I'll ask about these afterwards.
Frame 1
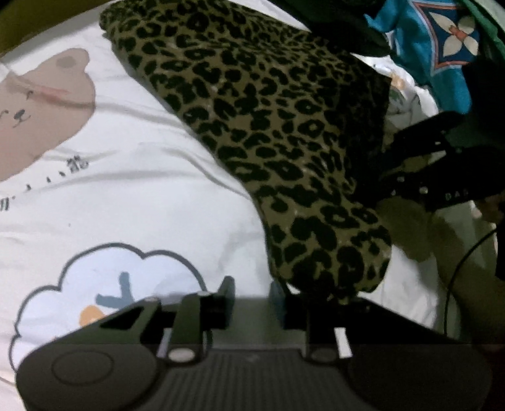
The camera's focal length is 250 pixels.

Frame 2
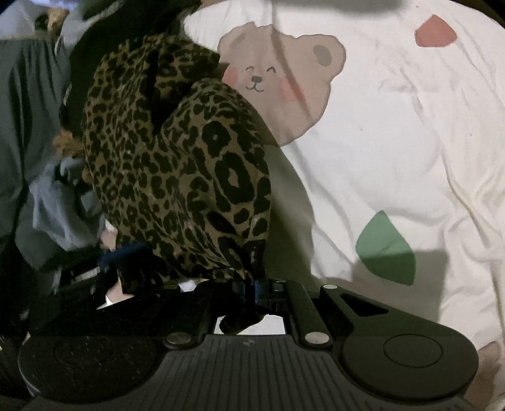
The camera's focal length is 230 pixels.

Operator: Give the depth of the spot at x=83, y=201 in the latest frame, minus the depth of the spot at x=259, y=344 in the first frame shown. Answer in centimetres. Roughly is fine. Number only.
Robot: 23
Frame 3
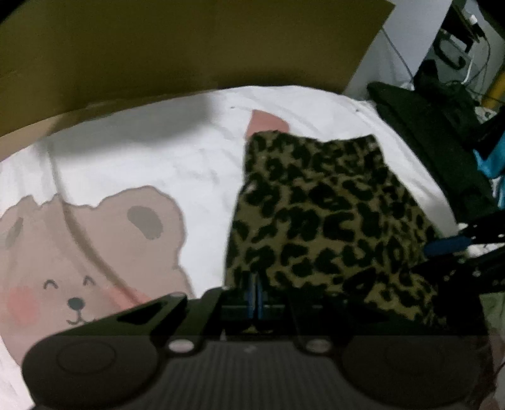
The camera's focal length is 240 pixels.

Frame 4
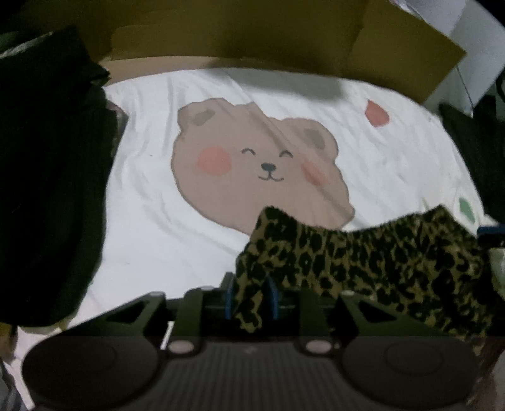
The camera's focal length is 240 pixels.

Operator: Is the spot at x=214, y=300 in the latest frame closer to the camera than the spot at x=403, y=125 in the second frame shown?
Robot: Yes
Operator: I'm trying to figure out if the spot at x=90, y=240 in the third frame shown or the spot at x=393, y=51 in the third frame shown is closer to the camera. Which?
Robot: spot at x=90, y=240 in the third frame shown
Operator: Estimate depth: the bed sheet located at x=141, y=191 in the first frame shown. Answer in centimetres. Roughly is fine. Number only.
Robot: 18
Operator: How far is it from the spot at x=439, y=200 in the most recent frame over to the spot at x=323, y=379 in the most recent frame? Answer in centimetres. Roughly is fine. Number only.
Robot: 39
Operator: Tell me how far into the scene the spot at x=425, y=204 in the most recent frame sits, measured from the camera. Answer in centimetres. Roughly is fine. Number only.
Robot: 28
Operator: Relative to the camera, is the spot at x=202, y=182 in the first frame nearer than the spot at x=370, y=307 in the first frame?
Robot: No
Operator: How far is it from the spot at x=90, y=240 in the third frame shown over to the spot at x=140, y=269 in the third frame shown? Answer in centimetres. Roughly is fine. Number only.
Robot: 5
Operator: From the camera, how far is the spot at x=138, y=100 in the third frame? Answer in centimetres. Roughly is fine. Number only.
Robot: 27
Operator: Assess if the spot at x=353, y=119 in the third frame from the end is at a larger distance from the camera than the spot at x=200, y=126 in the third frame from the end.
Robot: Yes
